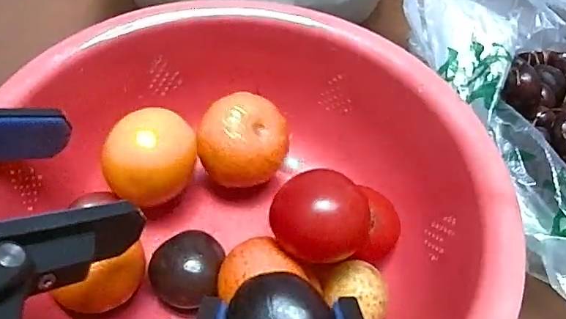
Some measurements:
Question: Is the large orange near [241, 130]'s pixel column index in the image lower than the tan round fruit near [351, 279]'s?
Answer: yes

Question: Scanning the image from left to right, is the large orange near [241, 130] passed before the tan round fruit near [351, 279]?
Answer: yes

